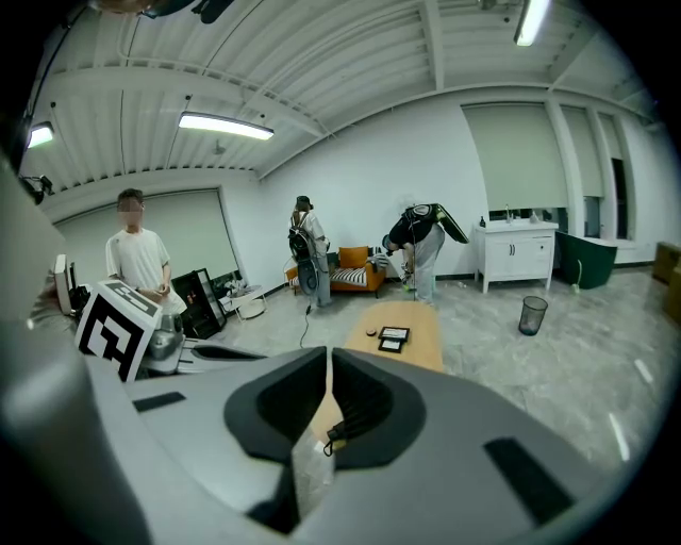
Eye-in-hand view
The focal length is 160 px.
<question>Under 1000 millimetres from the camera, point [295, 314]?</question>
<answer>No</answer>
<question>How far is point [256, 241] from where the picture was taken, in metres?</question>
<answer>3.161 metres</answer>
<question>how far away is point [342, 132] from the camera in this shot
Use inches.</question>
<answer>81.5 inches</answer>
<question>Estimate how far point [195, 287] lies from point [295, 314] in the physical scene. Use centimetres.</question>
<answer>159.9 centimetres</answer>
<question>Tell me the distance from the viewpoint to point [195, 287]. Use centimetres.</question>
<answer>198.2 centimetres</answer>
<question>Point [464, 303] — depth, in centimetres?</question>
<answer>145.1 centimetres</answer>
